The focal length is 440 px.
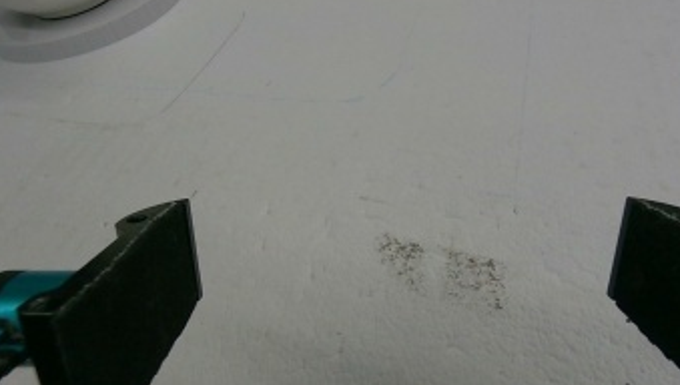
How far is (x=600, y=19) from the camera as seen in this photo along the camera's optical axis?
0.835ft

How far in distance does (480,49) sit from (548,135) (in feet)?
0.259

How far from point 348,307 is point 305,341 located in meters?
0.020

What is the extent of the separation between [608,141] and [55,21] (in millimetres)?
395

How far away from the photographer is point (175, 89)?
281 mm

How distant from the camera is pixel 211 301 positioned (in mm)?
176

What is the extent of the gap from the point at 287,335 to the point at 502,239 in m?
0.091

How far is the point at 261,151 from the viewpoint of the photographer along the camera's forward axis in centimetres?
22.9

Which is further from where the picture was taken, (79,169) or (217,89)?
(217,89)

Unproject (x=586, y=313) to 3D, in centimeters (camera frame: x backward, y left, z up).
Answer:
(-14.6, -8.5, -4.2)

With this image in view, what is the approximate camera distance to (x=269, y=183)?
213mm

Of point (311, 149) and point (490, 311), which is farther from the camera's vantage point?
point (311, 149)

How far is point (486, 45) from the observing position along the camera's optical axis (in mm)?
256

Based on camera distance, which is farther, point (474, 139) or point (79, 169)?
point (79, 169)

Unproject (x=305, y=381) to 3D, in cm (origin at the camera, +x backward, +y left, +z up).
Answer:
(-14.9, 1.2, -6.5)

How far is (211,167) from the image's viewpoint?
8.94 inches

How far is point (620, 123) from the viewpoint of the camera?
19.9 cm

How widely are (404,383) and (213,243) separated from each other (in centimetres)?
10.1

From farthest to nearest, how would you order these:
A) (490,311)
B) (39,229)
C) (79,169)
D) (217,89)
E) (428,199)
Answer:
(217,89) > (79,169) > (39,229) > (428,199) > (490,311)

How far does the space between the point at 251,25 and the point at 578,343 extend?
286 mm

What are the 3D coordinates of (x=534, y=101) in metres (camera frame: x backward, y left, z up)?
(-0.219, -0.099, 0.047)

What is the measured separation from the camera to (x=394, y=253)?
0.575 feet

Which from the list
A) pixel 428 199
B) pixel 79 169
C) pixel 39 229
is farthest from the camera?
pixel 79 169
